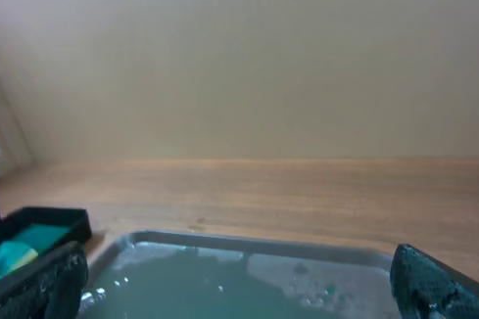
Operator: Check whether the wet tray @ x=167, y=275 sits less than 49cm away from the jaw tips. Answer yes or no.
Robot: yes
